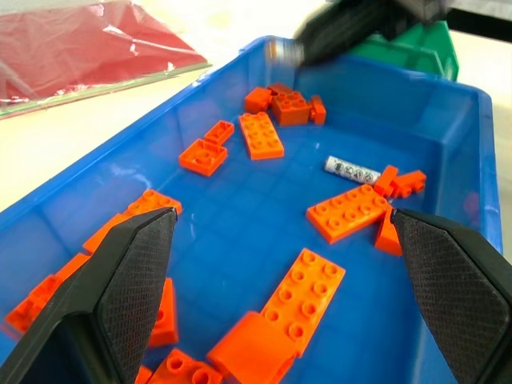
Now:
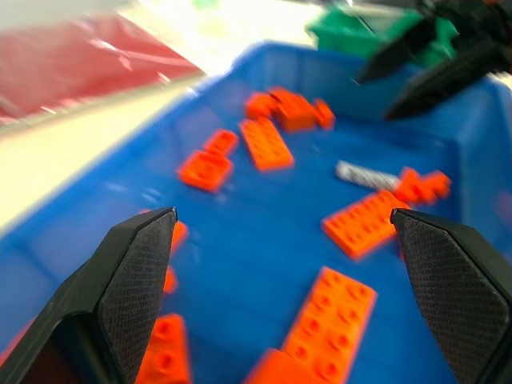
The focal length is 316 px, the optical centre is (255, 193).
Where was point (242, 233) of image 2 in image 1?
[232, 214]
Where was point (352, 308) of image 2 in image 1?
[322, 283]
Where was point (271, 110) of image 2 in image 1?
[268, 104]
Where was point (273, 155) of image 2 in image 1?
[266, 146]
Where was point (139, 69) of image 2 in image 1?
[149, 57]
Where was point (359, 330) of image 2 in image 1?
[327, 302]
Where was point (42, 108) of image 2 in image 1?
[54, 90]
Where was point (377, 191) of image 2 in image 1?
[358, 184]
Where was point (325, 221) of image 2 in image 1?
[309, 209]
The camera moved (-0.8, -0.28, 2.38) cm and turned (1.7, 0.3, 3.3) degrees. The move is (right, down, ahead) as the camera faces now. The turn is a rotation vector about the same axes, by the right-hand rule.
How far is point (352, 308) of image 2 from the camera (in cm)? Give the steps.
Same point in image 1: (322, 283)
Lens distortion: small
Corrected for the turn = (322, 283) rotated by (-1.7, -0.3, -3.3) degrees = (326, 289)
Shift in x = 326 − 352 = -26 px
Pixels from centre = 326 − 255 = 71 px
Depth = (focal length × move right − pixels from centre × move ahead) ÷ shift = (316 × (-0.8) − 71 × 2.38) ÷ (-26) = (-252.8 − 168.98) ÷ (-26) = -421.78 ÷ (-26) = 16.2 cm
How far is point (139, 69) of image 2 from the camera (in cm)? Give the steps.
Same point in image 1: (149, 57)
Lens distortion: small
Corrected for the turn = (149, 57) rotated by (-1.7, -0.3, -3.3) degrees = (141, 74)
Shift in y = 74 − 69 = 5 px, too small to triangulate
Depth by eye ≈ 38.0 cm
